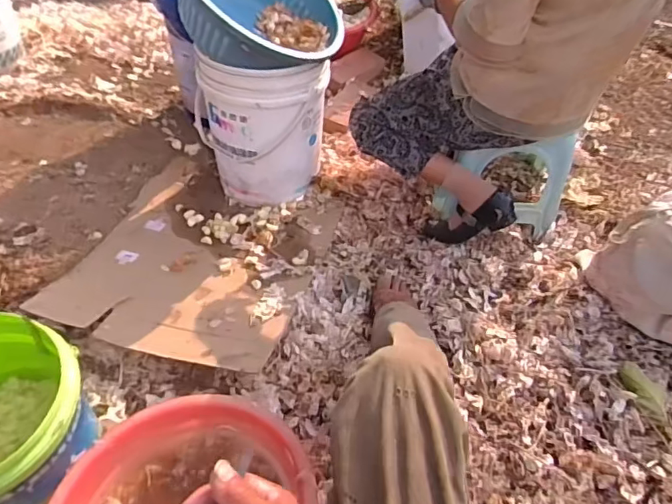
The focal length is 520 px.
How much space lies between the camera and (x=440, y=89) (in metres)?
1.12

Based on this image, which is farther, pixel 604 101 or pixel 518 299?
pixel 604 101

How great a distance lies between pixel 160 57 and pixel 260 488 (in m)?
1.80

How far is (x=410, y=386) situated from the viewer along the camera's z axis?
1.765ft

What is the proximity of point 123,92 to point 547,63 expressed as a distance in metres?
1.36

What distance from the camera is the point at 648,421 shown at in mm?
844

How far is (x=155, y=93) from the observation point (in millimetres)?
1767

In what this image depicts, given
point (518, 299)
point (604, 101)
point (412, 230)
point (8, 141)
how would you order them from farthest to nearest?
point (604, 101) → point (8, 141) → point (412, 230) → point (518, 299)

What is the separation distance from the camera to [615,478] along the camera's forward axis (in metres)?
0.80

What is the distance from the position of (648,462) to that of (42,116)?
1.78 m

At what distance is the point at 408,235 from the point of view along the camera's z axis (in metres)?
1.34

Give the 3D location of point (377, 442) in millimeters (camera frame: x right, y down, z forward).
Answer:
(41, 188, 514)

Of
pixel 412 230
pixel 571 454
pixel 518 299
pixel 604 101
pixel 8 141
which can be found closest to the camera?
pixel 571 454

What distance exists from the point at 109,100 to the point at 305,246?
0.91 meters

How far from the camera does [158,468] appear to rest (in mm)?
881

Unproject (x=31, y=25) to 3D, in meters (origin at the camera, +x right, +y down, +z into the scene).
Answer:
(-1.080, -0.807, 1.940)

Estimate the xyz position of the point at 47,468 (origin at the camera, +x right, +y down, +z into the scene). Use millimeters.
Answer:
(-413, 313, 784)

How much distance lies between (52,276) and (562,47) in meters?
1.18

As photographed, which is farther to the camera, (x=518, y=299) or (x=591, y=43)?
(x=518, y=299)

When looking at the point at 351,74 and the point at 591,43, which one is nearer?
the point at 591,43

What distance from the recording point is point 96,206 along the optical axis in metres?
1.39

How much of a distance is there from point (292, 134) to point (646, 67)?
61.90 inches

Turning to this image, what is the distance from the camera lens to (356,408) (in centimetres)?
54.8
